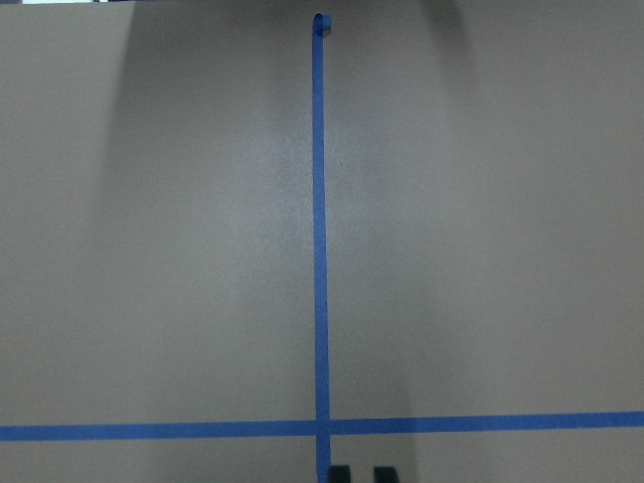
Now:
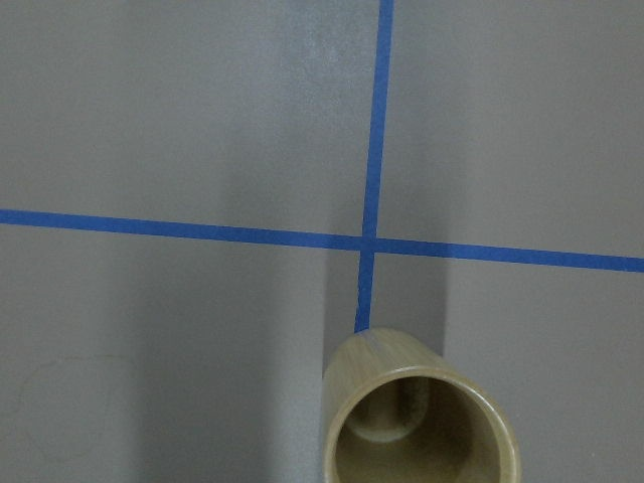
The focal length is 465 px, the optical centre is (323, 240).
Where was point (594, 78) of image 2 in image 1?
[509, 247]
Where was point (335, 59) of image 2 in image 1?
[278, 254]
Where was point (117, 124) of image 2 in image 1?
[79, 332]
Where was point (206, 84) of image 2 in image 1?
[163, 286]
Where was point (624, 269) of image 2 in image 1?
[578, 425]
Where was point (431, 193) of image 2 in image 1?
[378, 368]
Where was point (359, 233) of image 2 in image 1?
[313, 417]
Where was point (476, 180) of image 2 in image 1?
[419, 351]
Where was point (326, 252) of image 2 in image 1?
[281, 439]
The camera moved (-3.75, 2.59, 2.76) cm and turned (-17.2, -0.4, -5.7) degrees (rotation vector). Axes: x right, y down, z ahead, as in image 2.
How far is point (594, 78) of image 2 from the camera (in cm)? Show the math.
Same point in image 1: (509, 247)
Lens distortion: small
With the camera's turn undone = (509, 247) rotated by (17.2, 0.4, 5.7) degrees = (525, 124)
Parallax in x = 525 − 594 = -69 px
Pixels from centre = 525 − 323 = 202 px
Depth = (focal length × move right − pixels from centre × move ahead) / parallax = (465 × (-3.75) − 202 × 2.76) / (-69) = (-1743.75 − 557.52) / (-69) = -2301.27 / (-69) = 33.4 cm
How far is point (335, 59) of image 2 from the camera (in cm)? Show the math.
Same point in image 1: (278, 254)
Lens distortion: small
With the camera's turn undone = (278, 254) rotated by (17.2, 0.4, 5.7) degrees = (286, 107)
Parallax in x = 286 − 335 = -49 px
Pixels from centre = 286 − 323 = -37 px
Depth = (focal length × move right − pixels from centre × move ahead) / parallax = (465 × (-3.75) − (-37) × 2.76) / (-49) = (-1743.75 − (-102.12)) / (-49) = -1641.63 / (-49) = 33.5 cm
